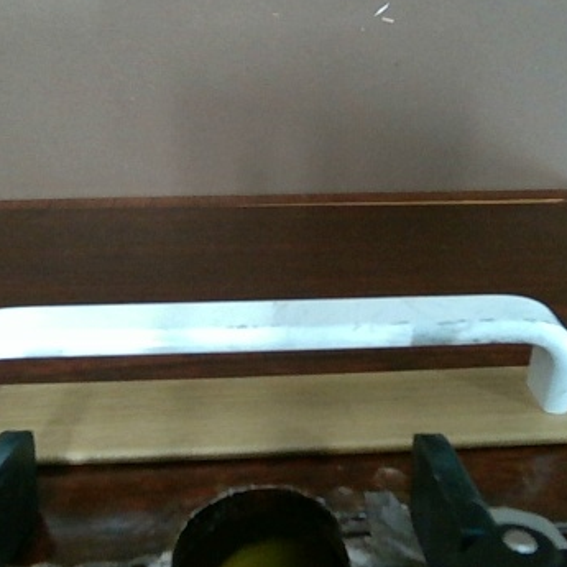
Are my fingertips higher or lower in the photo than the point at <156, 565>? Higher
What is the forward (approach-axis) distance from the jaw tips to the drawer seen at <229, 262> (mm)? 92 mm
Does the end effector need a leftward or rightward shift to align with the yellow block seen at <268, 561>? Right
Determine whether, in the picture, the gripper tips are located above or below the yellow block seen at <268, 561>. Above
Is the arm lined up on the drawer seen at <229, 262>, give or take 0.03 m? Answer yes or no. No
